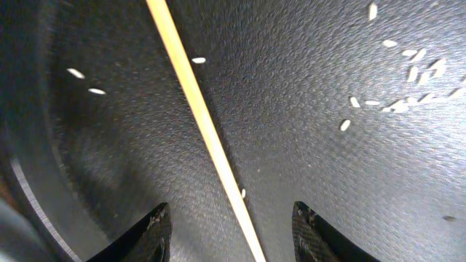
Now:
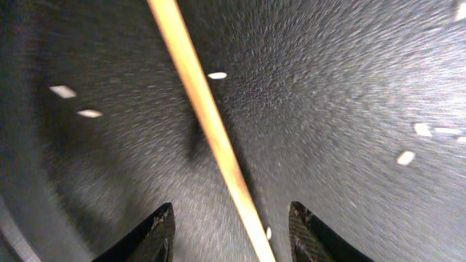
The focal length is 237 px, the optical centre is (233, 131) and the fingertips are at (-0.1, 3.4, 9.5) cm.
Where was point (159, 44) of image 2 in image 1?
[154, 36]
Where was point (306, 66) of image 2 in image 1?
[266, 53]
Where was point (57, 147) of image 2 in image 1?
[67, 120]
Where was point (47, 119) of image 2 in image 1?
[60, 97]
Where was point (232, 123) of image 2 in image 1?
[211, 98]
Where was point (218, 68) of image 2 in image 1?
[199, 54]
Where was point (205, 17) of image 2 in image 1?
[188, 14]
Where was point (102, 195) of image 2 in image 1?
[104, 162]
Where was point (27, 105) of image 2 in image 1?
[44, 84]
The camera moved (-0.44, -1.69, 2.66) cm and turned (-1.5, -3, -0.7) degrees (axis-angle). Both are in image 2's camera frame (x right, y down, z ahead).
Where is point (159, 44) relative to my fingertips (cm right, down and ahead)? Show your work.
Same point in image 1: (154, 36)
Lens distortion: small
Without the rotation = (154, 36) rotated by (1.5, 3, 0.7) degrees = (168, 29)
Disparity in y = 29 − 44 = -15 px
Pixels from centre = 29 − 131 = -102 px
Depth = (focal length × move down − pixels from centre × move ahead) ÷ disparity = (237 × (-1.69) − (-102) × 2.66) ÷ (-15) = (-400.53 − (-271.32)) ÷ (-15) = -129.21 ÷ (-15) = 8.6 cm
Right of the camera = (x − centre x) × depth ÷ focal length = (159 − 233) × 8.6 ÷ 237 = -2.7 cm
Down from the camera = (y − centre y) × depth ÷ focal length = (44 − 131) × 8.6 ÷ 237 = -3.2 cm
From the fingertips = (right, down, depth) − fingertips = (-2.7, -3.2, 8.6) − (-0.1, 3.4, 9.5) = (-2.6, -6.6, -0.9) cm
Is that point where the fingertips would close? no
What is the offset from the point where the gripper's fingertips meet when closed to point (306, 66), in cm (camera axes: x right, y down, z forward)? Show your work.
Same point in image 1: (266, 53)
Lens distortion: small
Without the rotation = (266, 53) rotated by (1.5, 3, 0.7) degrees = (280, 46)
Disparity in x = 280 − 306 = -26 px
Pixels from centre = 280 − 233 = 47 px
Depth = (focal length × move right − pixels from centre × move ahead) ÷ disparity = (237 × (-0.44) − 47 × 2.66) ÷ (-26) = (-104.28 − 125.02) ÷ (-26) = -229.3 ÷ (-26) = 8.8 cm
Right of the camera = (x − centre x) × depth ÷ focal length = (306 − 233) × 8.8 ÷ 237 = 2.7 cm
Down from the camera = (y − centre y) × depth ÷ focal length = (66 − 131) × 8.8 ÷ 237 = -2.4 cm
From the fingertips = (right, down, depth) − fingertips = (2.7, -2.4, 8.8) − (-0.1, 3.4, 9.5) = (2.8, -5.8, -0.7) cm
Is that point where the fingertips would close? no
